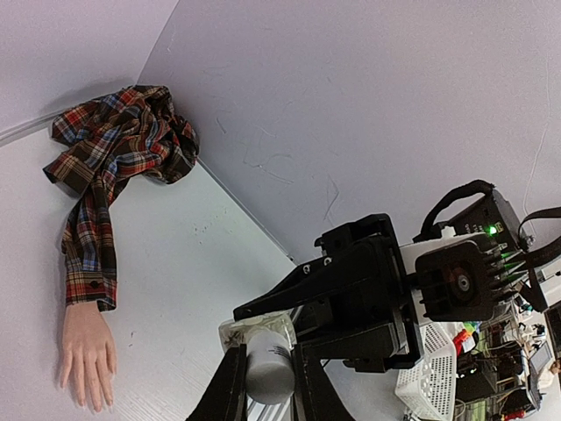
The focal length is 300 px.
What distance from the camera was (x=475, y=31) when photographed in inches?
15.42

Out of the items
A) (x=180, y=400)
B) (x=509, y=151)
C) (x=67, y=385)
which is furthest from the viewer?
(x=509, y=151)

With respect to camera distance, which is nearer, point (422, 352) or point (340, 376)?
point (422, 352)

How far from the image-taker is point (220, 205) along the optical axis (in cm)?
73.5

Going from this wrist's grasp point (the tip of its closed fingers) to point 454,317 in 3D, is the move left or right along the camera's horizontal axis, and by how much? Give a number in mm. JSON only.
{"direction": "right", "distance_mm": 82}

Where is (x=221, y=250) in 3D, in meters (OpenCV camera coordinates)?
(-0.118, 0.102, 0.664)

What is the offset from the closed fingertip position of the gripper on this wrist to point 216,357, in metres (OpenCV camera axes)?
(-0.108, 0.239, 0.421)

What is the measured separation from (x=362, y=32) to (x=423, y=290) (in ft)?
1.743

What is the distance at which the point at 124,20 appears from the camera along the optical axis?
0.524 meters

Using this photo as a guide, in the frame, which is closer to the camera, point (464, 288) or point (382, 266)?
point (464, 288)

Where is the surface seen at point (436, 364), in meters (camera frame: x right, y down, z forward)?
(0.599, 0.585, 0.880)

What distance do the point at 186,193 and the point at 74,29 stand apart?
453 millimetres

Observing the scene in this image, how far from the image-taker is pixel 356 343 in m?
0.142

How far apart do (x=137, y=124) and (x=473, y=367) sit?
2890mm

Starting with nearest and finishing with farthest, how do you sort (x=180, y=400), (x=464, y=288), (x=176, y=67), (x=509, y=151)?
(x=464, y=288)
(x=180, y=400)
(x=509, y=151)
(x=176, y=67)

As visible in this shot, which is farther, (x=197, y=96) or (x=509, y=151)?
(x=197, y=96)

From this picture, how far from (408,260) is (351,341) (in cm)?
6.4

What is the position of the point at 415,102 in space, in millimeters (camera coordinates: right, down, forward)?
(277, -200, 512)

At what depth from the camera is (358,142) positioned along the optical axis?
0.603 m

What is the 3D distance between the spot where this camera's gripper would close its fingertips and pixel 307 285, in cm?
5.8

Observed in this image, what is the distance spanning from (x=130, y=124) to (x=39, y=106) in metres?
0.244

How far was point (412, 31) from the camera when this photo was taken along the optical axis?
44.9 centimetres

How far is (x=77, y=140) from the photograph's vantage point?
521 millimetres

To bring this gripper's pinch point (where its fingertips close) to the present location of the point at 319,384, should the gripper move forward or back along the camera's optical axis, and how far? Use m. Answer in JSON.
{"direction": "back", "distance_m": 0.024}

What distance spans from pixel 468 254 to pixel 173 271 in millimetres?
549

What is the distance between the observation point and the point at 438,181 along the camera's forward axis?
1.835 ft

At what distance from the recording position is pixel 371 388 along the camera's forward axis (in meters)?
0.683
